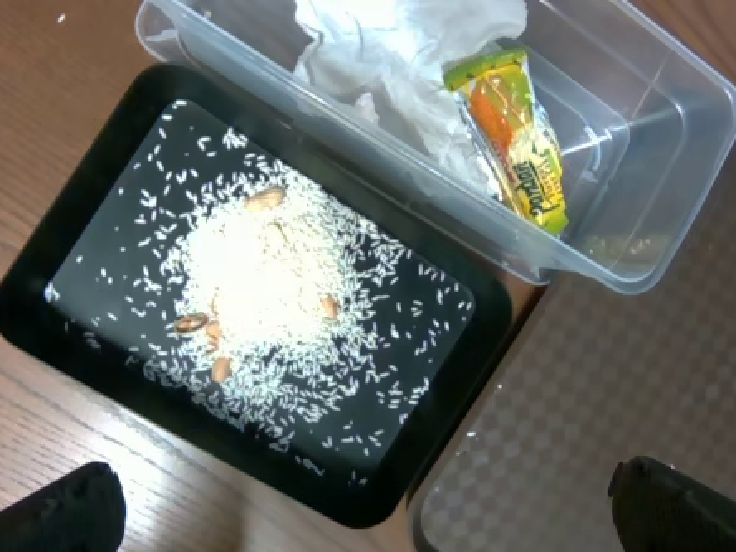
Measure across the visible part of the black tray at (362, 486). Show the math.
Physical size ~ 29.8 cm
Edge pixels: (68, 182), (460, 417)
Size in pixels = sqrt((460 - 68)**2 + (417 - 182)**2) = 457 px
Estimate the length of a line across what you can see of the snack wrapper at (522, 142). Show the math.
Physical size ~ 4.7 cm
Edge pixels: (486, 156), (553, 132)
Size in pixels = sqrt((553 - 486)**2 + (156 - 132)**2) = 71 px
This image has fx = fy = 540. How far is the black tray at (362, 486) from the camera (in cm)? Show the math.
Depth = focal length * physical size / size in pixels = 540 * 29.8 / 457 = 35.2 cm
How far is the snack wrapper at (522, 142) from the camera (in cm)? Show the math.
Depth = focal length * physical size / size in pixels = 540 * 4.7 / 71 = 35.7 cm
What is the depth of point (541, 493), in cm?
40.6
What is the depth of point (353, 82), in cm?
32.4
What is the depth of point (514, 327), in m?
0.39
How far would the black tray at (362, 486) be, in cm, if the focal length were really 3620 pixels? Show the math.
Depth = focal length * physical size / size in pixels = 3620 * 29.8 / 457 = 236.1 cm
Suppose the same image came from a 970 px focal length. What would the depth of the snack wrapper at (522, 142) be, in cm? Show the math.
Depth = focal length * physical size / size in pixels = 970 * 4.7 / 71 = 64.2 cm
